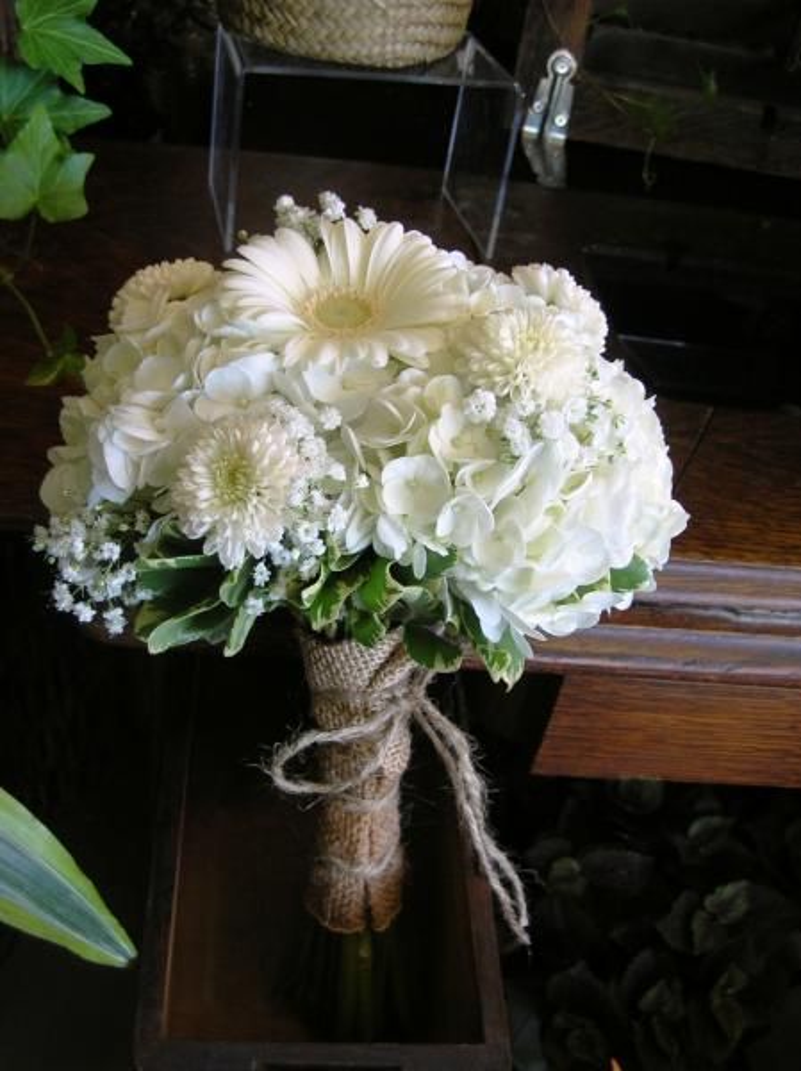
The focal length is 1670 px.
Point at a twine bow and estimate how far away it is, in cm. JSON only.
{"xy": [391, 759], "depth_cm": 77.3}
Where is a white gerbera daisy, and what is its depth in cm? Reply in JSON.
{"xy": [346, 295], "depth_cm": 63.5}
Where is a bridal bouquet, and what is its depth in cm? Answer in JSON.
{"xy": [357, 498], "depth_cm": 60.4}
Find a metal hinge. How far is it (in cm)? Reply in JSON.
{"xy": [550, 120], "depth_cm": 91.8}
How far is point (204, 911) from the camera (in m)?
0.876
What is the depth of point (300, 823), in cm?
92.0
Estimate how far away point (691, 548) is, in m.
0.743
